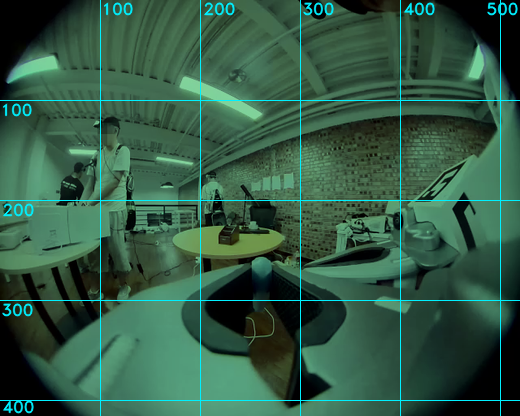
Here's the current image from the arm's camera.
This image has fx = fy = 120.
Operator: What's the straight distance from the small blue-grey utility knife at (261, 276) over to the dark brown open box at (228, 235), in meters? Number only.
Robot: 0.84
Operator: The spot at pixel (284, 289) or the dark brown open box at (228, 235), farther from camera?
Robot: dark brown open box at (228, 235)
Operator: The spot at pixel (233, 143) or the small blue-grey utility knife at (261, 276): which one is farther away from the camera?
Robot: spot at pixel (233, 143)
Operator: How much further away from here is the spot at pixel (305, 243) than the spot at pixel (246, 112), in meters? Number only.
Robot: 0.57
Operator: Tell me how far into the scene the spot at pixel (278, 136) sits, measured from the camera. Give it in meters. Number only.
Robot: 2.50
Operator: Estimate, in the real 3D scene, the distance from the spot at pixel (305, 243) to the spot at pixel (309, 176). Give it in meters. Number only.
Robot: 1.24
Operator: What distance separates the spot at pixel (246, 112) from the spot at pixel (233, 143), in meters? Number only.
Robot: 1.56
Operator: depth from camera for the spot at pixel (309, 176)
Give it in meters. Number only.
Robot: 2.09
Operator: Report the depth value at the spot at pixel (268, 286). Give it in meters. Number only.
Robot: 0.10
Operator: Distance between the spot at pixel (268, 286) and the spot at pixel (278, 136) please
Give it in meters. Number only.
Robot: 2.94
